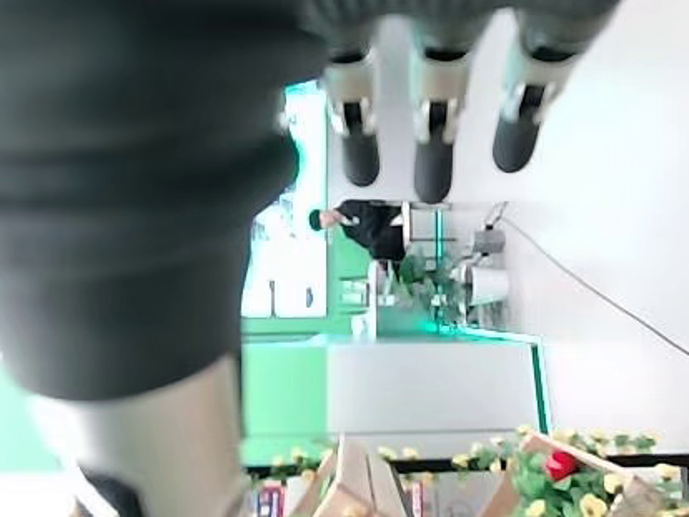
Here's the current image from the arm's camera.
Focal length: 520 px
The real-world distance between point 72,428 and point 506,143 is approximately 156 millimeters.
For point 290,148 versus point 506,143, the deeper object is point 506,143.
The picture puts point 30,359 at a depth of 73 millimeters.
The depth of point 215,318 is 77 millimeters.
The distance from the camera to point 455,4 comes out to 92 millimeters.
The distance between the lens and point 72,428 is 80 millimeters.
The distance from the camera to point 165,353 comes out to 75 millimeters.
